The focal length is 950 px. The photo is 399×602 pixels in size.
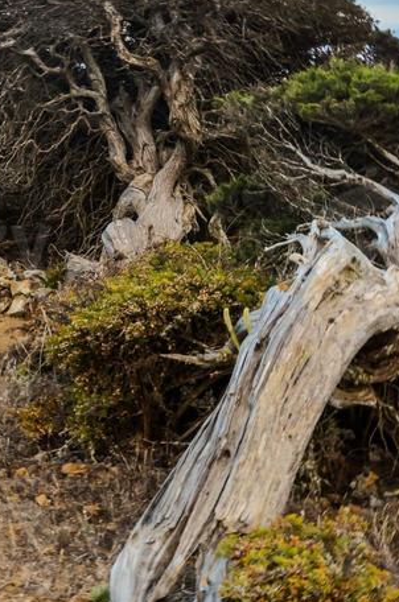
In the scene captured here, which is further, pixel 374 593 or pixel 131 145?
pixel 131 145

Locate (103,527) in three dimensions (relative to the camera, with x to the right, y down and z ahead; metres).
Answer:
(-0.61, 1.45, 6.22)

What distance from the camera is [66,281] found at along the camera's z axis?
12.3 metres

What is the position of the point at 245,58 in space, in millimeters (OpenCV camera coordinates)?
(833, -4432, 17215)

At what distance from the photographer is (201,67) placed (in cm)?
1706

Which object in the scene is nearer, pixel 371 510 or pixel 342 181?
pixel 371 510

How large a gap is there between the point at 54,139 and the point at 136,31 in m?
2.56

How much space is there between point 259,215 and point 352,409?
14.5 ft

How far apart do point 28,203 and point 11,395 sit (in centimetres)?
1035

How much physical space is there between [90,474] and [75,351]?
902 mm

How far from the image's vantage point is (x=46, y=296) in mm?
10521

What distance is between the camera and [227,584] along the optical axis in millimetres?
4305

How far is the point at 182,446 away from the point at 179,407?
32 cm

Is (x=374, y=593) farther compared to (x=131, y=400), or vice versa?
(x=131, y=400)

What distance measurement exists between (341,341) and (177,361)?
1.59m

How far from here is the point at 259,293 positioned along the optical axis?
7.24 m

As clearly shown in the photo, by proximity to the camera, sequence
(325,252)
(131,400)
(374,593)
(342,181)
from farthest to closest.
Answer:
(342,181) > (131,400) > (325,252) > (374,593)

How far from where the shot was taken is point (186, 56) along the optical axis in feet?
54.6

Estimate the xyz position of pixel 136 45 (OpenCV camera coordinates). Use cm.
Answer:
(-116, -475, 1756)

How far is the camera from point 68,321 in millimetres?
8857

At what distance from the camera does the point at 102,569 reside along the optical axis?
556 cm

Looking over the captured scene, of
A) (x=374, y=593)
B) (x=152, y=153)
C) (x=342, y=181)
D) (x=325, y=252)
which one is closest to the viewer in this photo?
(x=374, y=593)

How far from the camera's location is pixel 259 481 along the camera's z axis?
5.17 metres
